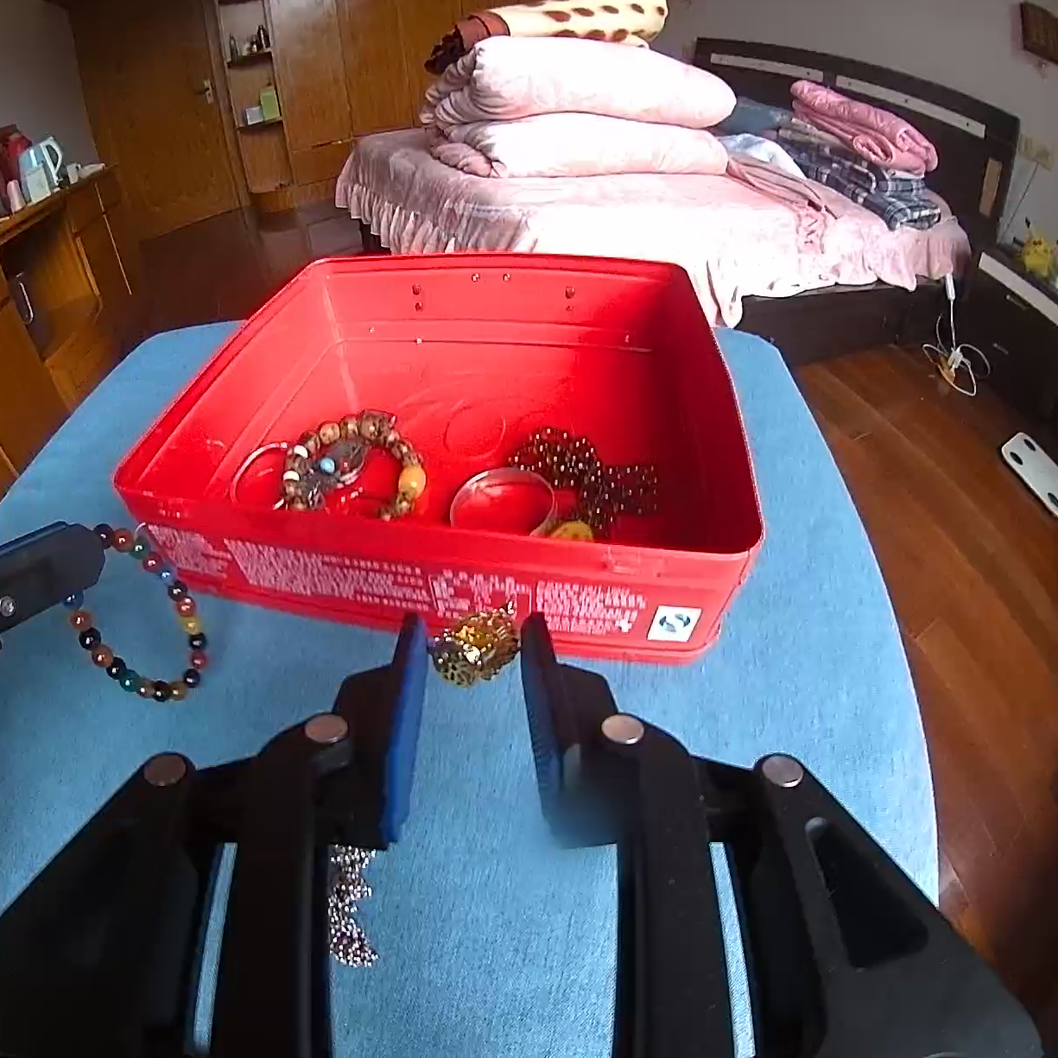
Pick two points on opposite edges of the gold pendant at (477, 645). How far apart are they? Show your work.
Actual span: about 1.6 cm
Endpoints: (468, 616), (488, 679)
Apparent span = sqrt((488 - 468)^2 + (679 - 616)^2) = 66 px
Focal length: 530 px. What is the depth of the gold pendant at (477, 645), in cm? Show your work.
Distance = focal length * actual span / apparent span = 530 * 1.6 / 66 = 12.8 cm
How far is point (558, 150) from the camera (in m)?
0.883
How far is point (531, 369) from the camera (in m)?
0.327
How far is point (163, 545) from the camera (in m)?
0.201
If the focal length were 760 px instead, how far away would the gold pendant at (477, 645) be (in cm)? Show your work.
Distance = focal length * actual span / apparent span = 760 * 1.6 / 66 = 18.4 cm
